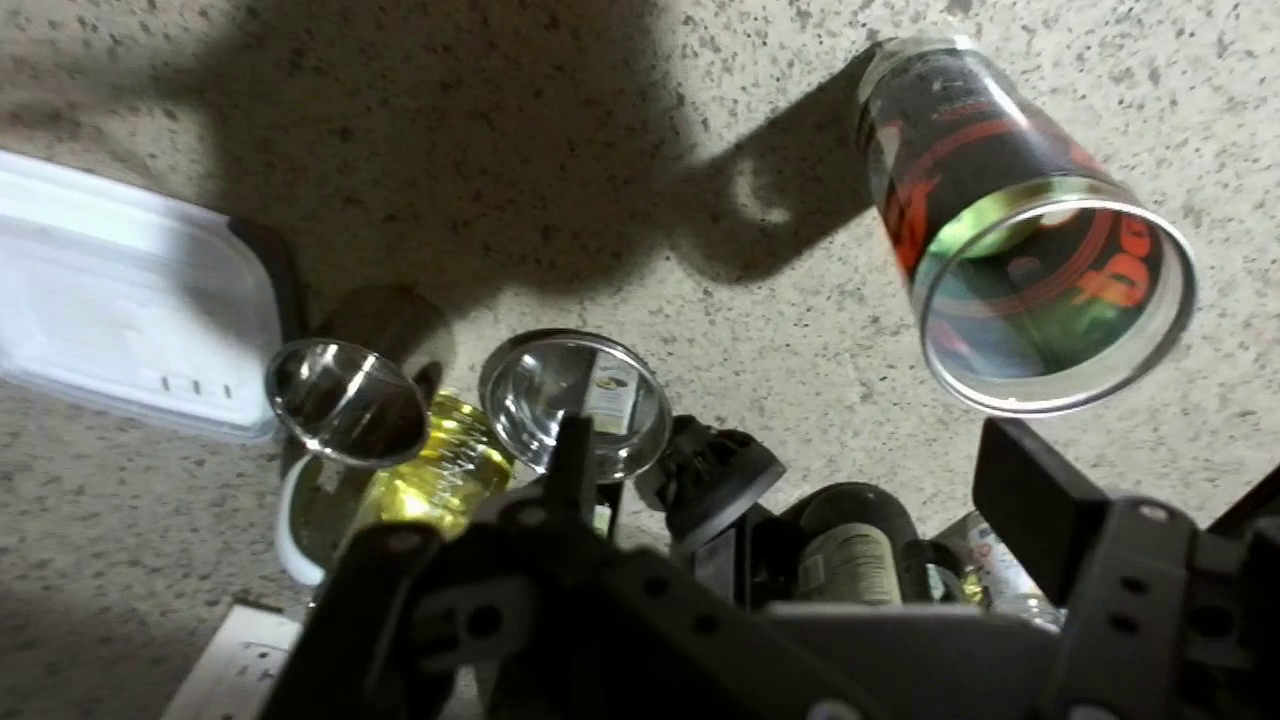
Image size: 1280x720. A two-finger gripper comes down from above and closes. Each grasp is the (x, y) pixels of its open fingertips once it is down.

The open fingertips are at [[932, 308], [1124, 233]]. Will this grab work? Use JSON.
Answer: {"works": false, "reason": "too_narrow"}

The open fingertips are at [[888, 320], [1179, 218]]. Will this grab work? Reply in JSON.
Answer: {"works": true}

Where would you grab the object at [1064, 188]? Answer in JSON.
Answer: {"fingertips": [[898, 343], [1176, 200]]}

